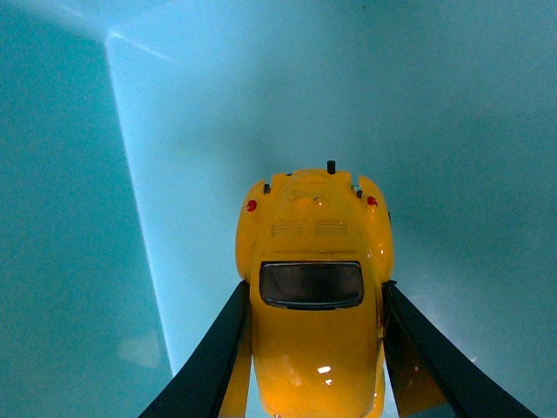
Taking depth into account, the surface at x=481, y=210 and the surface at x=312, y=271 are 8.9 cm apart.
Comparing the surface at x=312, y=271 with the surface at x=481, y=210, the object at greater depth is the surface at x=481, y=210.
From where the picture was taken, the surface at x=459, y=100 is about 13.4 cm away.
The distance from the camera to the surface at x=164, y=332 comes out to 18.5 cm.
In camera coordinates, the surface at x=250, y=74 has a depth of 15.5 cm.
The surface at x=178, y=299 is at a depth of 18.1 cm.
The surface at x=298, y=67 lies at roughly 14.9 cm from the camera.
